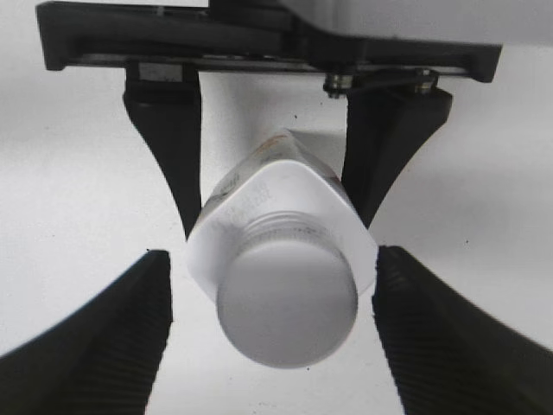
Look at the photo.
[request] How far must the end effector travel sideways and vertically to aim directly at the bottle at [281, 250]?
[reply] right 0.2 cm, up 0.9 cm
